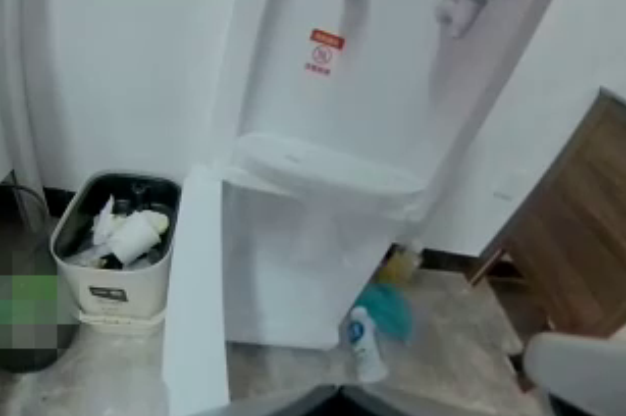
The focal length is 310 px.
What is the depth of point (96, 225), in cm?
48.5
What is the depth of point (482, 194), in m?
0.788
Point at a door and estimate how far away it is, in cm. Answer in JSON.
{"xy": [196, 304], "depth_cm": 22.0}
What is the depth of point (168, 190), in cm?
58.2
